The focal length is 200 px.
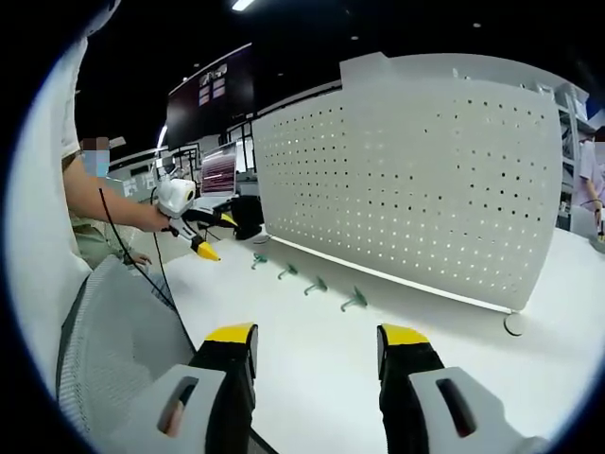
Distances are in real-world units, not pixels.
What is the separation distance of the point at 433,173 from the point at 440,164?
0.063 ft

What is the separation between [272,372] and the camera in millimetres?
211

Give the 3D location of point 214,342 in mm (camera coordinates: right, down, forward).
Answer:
(-48, 53, 77)

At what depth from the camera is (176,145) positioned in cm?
76.8

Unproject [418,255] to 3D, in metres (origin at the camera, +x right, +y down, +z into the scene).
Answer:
(0.187, 0.042, 0.323)

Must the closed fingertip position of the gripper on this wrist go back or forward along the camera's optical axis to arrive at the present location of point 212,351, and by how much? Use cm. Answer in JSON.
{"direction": "back", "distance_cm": 5.7}

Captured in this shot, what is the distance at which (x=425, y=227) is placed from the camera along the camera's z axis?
0.298m

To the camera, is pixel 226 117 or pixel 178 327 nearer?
pixel 178 327

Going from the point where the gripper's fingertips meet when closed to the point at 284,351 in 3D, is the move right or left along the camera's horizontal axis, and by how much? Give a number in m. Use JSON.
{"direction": "left", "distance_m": 0.054}

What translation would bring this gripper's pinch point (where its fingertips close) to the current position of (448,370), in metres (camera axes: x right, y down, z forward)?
(0.041, -0.001, -0.077)

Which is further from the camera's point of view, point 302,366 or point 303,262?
point 303,262

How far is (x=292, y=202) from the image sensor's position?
506 mm

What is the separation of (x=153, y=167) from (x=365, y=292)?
639.1 cm

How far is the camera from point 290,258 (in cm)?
50.2

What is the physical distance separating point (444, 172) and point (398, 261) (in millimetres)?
186

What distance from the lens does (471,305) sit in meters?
0.263

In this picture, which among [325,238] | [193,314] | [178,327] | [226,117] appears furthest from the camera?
[226,117]

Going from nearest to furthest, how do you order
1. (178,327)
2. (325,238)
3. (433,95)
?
(433,95), (178,327), (325,238)

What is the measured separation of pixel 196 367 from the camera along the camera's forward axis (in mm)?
56

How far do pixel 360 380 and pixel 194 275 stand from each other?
0.449 meters

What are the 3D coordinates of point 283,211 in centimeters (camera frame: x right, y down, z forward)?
(-8.5, -5.8, 54.4)

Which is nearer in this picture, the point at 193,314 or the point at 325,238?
the point at 193,314

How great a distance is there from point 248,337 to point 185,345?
279mm

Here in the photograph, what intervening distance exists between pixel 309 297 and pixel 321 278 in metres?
0.064

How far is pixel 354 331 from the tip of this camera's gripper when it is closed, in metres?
0.177

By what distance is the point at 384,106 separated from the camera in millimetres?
269

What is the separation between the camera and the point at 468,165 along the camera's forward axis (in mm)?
216
